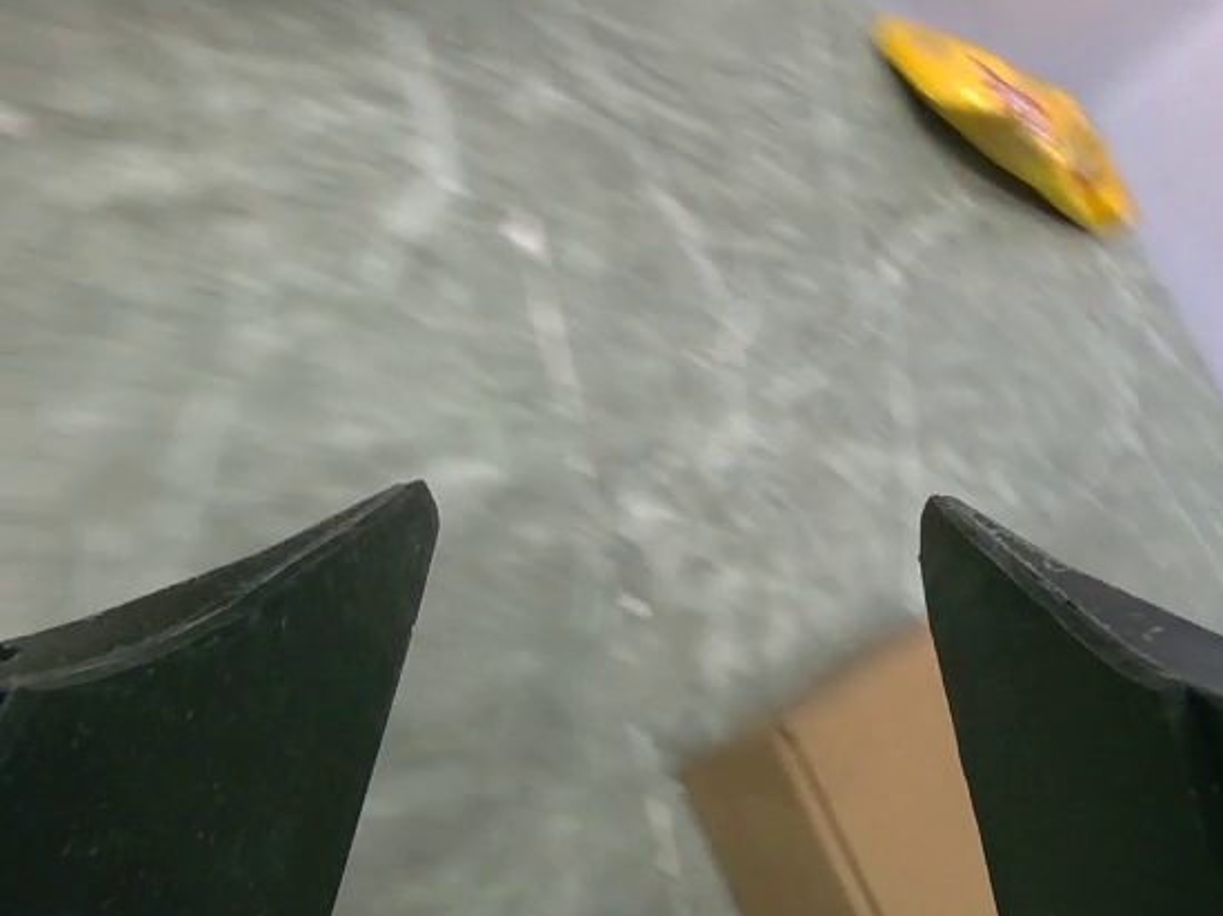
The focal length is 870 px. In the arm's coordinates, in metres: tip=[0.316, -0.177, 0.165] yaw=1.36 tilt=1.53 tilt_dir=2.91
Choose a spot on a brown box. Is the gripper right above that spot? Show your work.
Brown box: pixel (837, 814)
Going straight down, the gripper lands at: (409, 730)
Error right in the picture ≈ 0.108 m
Error up in the picture ≈ -0.020 m
Picture right, in the arm's axes = (cos(yaw), sin(yaw)) = (cos(1.36), sin(1.36)) = (0.209, 0.978)
Picture up, in the arm's axes = (-sin(yaw), cos(yaw)) = (-0.978, 0.209)
Move = error right · picture right + error up · picture up = 0.108 · (0.209, 0.978) + (-0.020) · (-0.978, 0.209) = (0.042, 0.101) m
New position = tip + move = (0.316, -0.177) + (0.042, 0.101) = (0.358, -0.076) m
Distance to move = √(0.042² + 0.101²) = 0.109 m
Lined up (within 0.02 m)? 0.109 ≥ 0.02, so no
